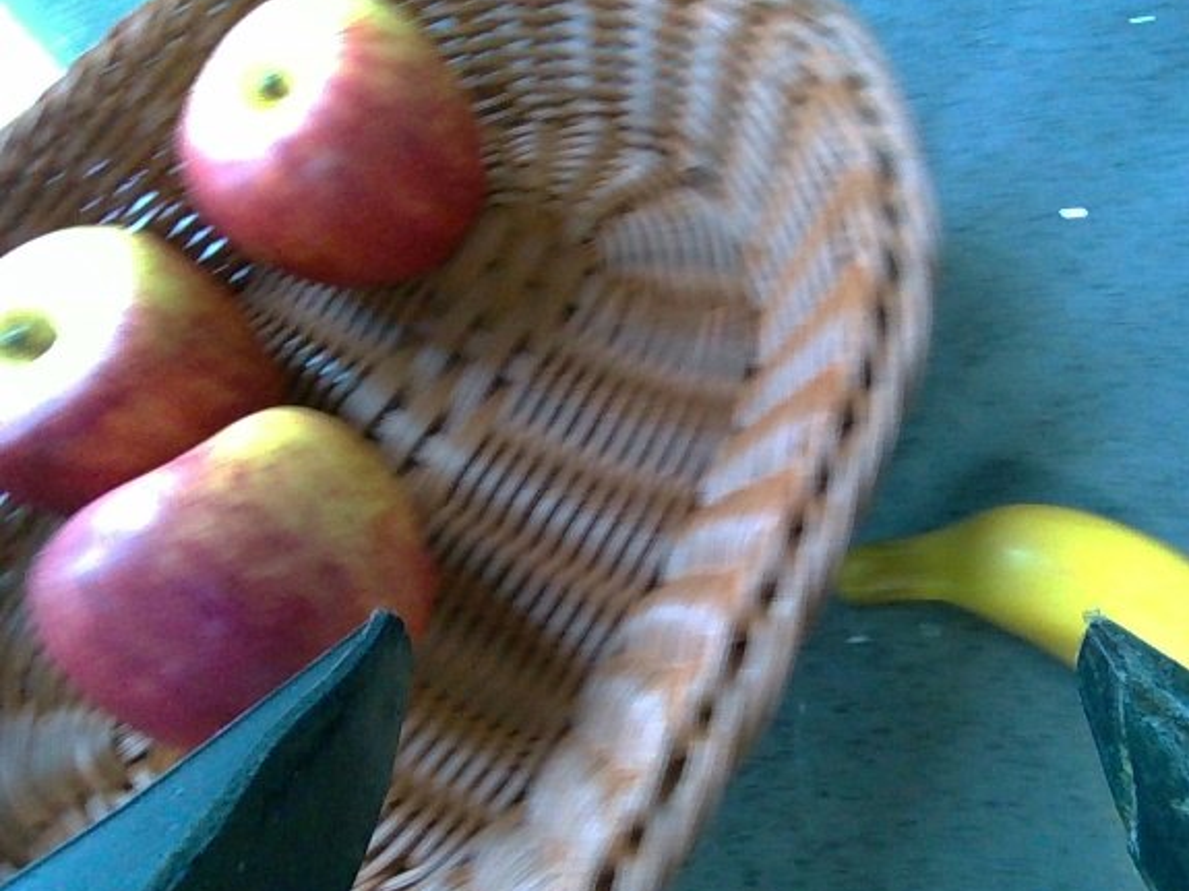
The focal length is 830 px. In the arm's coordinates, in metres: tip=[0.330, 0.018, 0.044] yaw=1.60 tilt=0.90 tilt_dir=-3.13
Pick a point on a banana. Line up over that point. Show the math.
Banana: at (1076, 584)
Where the gripper would land: (694, 691)
Error right in the picture ≈ 0.096 m
Error up in the picture ≈ 0.029 m
Picture right, in the arm's axes = (cos(yaw), sin(yaw)) = (cos(1.60), sin(1.60)) = (-0.029, 1.000)
Picture up, in the arm's axes = (-sin(yaw), cos(yaw)) = (-1.000, -0.029)
Move = error right × picture right + error up × picture up = 0.096 × (-0.029, 1.000) + 0.029 × (-1.000, -0.029) = (-0.032, 0.095) m
New position = tip + move = (0.330, 0.018) + (-0.032, 0.095) = (0.298, 0.113) m
Distance to move = √((-0.032)² + 0.095²) = 0.100 m
Lined up before the move (within 0.02 m)? 0.100 ≥ 0.02, so no
